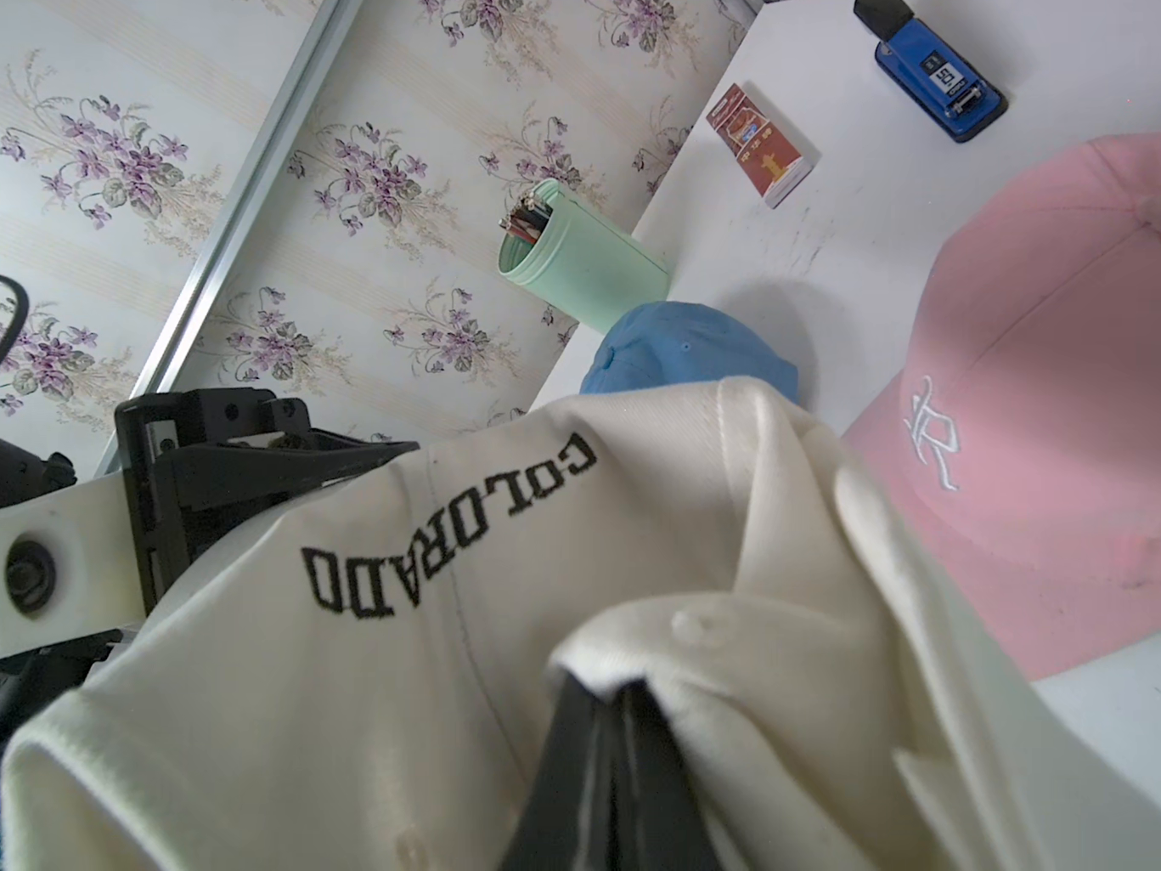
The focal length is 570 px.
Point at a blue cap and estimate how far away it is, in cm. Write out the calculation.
Location: (673, 342)
Endpoints: (600, 346), (775, 353)
Size in pixels = sqrt((775 - 600)**2 + (353 - 346)**2) = 175 px
Real size ~ 13.0 cm
Distance from the camera = focal length * real size / size in pixels = 570 * 13.0 / 175 = 42.3 cm
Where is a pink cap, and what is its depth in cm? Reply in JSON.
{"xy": [1132, 437], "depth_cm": 21.1}
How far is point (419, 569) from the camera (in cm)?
12.0
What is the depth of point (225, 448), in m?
0.210
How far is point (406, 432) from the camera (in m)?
0.782
